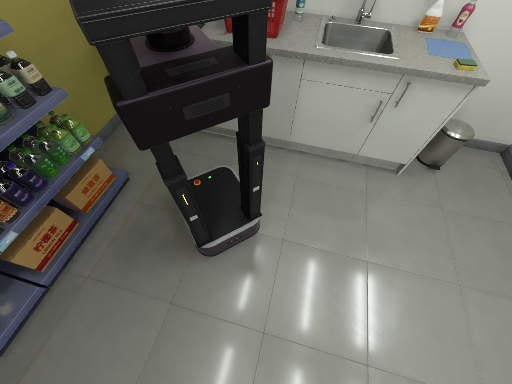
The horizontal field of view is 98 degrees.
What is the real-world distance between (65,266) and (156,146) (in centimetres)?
142.8

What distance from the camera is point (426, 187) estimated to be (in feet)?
6.356

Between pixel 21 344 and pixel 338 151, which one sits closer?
pixel 21 344

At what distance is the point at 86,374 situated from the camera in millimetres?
1209

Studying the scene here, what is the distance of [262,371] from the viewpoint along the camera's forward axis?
1.229 metres

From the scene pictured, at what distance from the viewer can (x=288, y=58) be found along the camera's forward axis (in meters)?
1.439

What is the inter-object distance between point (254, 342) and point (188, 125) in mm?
1259

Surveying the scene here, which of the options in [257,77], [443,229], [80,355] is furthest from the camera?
[443,229]

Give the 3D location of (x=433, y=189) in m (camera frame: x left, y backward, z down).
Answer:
(-1.533, -1.927, -0.022)

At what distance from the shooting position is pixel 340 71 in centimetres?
142.1

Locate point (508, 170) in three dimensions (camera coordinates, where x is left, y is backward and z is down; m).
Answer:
(-2.318, -2.049, -0.197)

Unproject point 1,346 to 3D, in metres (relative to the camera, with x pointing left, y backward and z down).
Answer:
(1.359, -1.192, 0.825)

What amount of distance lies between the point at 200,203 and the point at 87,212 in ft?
2.736

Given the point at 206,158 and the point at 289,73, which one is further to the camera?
the point at 206,158

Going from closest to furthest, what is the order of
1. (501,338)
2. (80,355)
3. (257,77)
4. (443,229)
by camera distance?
1. (257,77)
2. (80,355)
3. (501,338)
4. (443,229)

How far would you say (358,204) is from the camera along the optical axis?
1.830 meters

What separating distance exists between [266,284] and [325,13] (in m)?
2.006

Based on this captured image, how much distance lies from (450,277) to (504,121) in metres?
1.527

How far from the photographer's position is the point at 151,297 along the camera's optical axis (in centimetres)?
142.4

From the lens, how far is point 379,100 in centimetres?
150.5

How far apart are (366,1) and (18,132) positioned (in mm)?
2169

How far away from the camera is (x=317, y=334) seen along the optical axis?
4.360 feet
